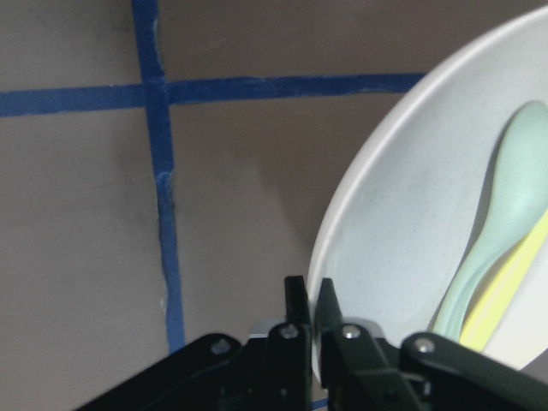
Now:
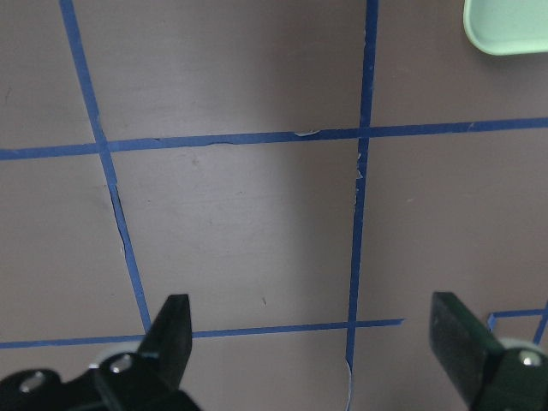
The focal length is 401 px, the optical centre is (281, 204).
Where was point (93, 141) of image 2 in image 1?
[135, 81]
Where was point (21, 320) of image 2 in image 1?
out of view
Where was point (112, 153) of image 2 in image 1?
[171, 109]
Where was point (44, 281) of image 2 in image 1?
out of view
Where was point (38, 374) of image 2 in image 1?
on the gripper
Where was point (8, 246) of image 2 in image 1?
out of view
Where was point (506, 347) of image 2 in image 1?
on the gripper
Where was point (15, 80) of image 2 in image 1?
out of view
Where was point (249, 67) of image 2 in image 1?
out of view
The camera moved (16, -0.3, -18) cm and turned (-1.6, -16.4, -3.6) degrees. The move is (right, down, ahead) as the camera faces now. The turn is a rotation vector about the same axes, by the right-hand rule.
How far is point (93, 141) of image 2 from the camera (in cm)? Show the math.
Match in image 1: (135, 81)
Lens distortion: small
Without the rotation = (135, 81) rotated by (1.6, 16.4, 3.6) degrees = (263, 71)
Disparity in x = 263 - 93 = 170 px
Pixels from centre = 263 - 281 = -18 px
Depth = (focal length * move right - pixels from centre * move ahead) / disparity = (401 * 16 - (-18) * (-18)) / 170 = (6416 - 324) / 170 = 6092 / 170 = 35.8 cm
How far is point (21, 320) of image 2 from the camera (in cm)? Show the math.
Match in image 1: out of view, so can't triangulate
Estimated depth ≈ 44.9 cm
